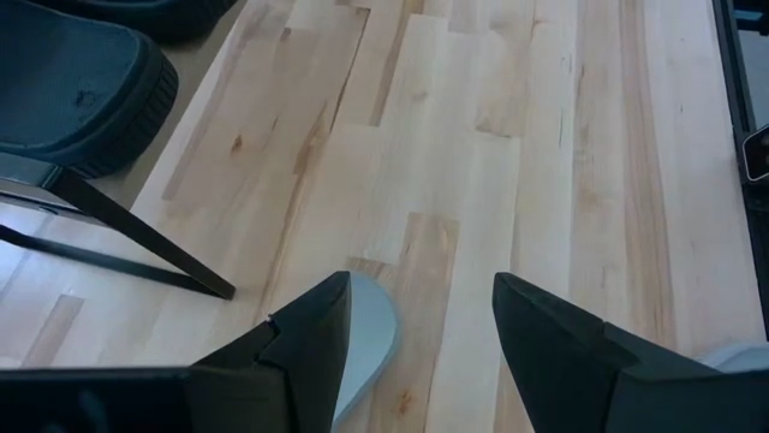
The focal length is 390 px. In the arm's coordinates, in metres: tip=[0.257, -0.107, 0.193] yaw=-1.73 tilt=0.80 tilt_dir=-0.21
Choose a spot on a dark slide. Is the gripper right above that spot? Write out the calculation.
Dark slide: pixel (89, 82)
Where the gripper would land: (391, 362)
Gap right in the image ≈ -0.130 m
Gap up in the image ≈ 0.088 m
Image right, in the arm's axes = (cos(yaw), sin(yaw)) = (cos(-1.73), sin(-1.73)) = (-0.159, -0.987)
Image up, in the arm's axes = (-sin(yaw), cos(yaw)) = (0.987, -0.159)
Move = gap right · image right + gap up · image up = -0.130 · (-0.159, -0.987) + 0.088 · (0.987, -0.159) = (0.108, 0.114) m
Target = tip + move = (0.257, -0.107) + (0.108, 0.114) = (0.365, 0.007) m
Distance to move = √(0.108² + 0.114²) = 0.157 m
Lined up (within 0.02 m)? 0.157 ≥ 0.02, so no
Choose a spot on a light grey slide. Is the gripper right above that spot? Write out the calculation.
Light grey slide: pixel (375, 326)
Where the gripper would land: (391, 362)
Gap right in the image ≈ -0.012 m
Gap up in the image ≈ 0.020 m
Image right, in the arm's axes = (cos(yaw), sin(yaw)) = (cos(-1.73), sin(-1.73)) = (-0.159, -0.987)
Image up, in the arm's axes = (-sin(yaw), cos(yaw)) = (0.987, -0.159)
Move = gap right · image right + gap up · image up = -0.012 · (-0.159, -0.987) + 0.020 · (0.987, -0.159) = (0.022, 0.009) m
Target = tip + move = (0.257, -0.107) + (0.022, 0.009) = (0.279, -0.098) m
Distance to move = √(0.022² + 0.009²) = 0.024 m
Lined up (within 0.02 m)? 0.024 ≥ 0.02, so no
